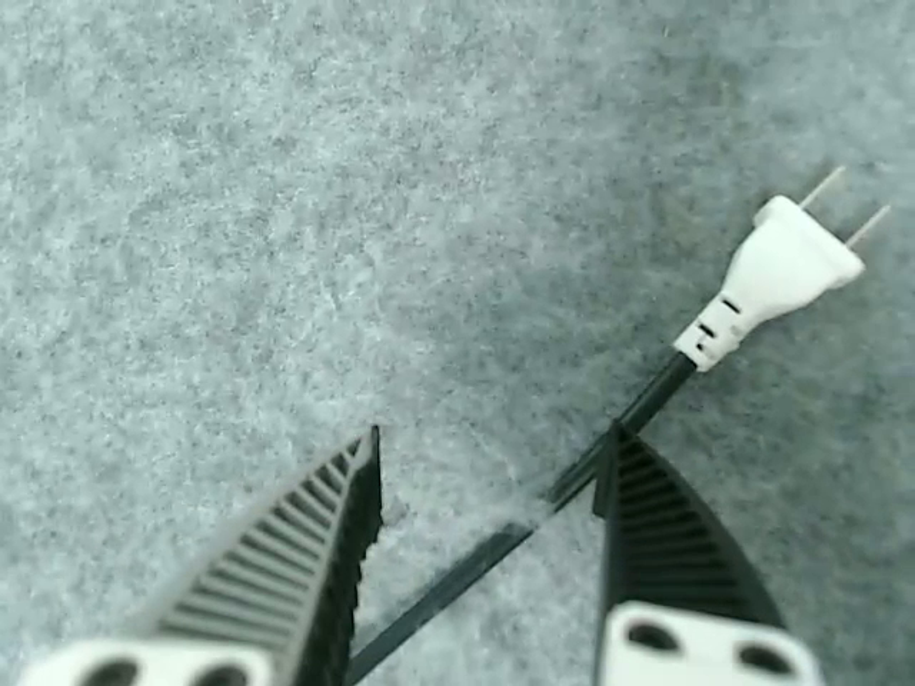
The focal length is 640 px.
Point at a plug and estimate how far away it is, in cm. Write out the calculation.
Pixel: (792, 260)
Endpoints: (753, 231), (800, 308)
Size in pixels = √((800 − 753)² + (308 − 231)²) = 90 px
Physical size ≈ 1.9 cm
Distance = focal length × physical size / size in pixels = 640 × 1.9 / 90 = 13.5 cm
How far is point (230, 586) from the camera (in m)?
0.09
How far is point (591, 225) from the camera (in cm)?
15.6
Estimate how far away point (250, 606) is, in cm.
8.2
